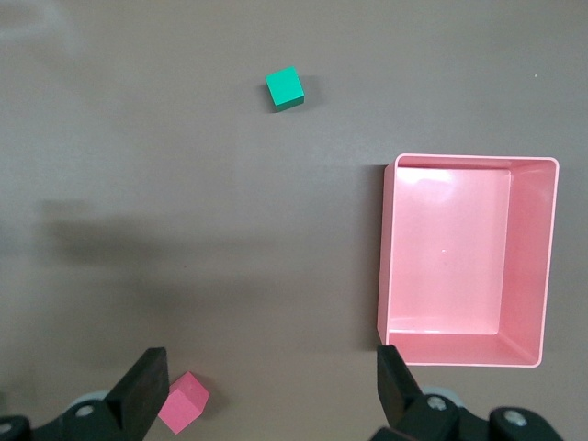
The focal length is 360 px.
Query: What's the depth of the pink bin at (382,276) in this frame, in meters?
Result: The camera is 0.606 m from the pink bin at (382,276).
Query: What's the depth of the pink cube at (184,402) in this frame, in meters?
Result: The camera is 0.584 m from the pink cube at (184,402).
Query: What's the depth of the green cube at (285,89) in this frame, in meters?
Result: The camera is 0.552 m from the green cube at (285,89).
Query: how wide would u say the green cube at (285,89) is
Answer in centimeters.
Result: Around 5.0 cm across.
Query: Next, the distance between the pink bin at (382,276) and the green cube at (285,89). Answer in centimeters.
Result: It's about 34.5 cm.
